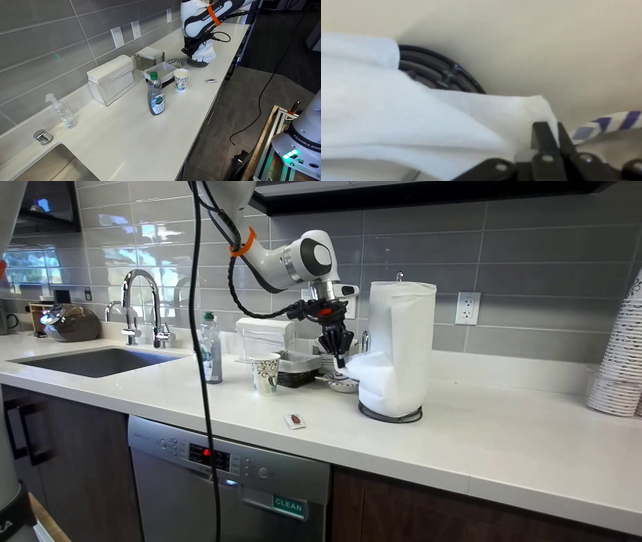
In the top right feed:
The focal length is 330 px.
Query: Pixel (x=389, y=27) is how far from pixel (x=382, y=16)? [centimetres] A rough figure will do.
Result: About 1 cm apart.
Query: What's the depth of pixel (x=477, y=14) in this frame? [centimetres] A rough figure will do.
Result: Its depth is about 26 cm.
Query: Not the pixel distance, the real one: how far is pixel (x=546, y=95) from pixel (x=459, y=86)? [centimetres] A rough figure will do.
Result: That's roughly 7 cm.
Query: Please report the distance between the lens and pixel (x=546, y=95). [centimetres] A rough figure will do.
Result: I'd estimate 27 cm.
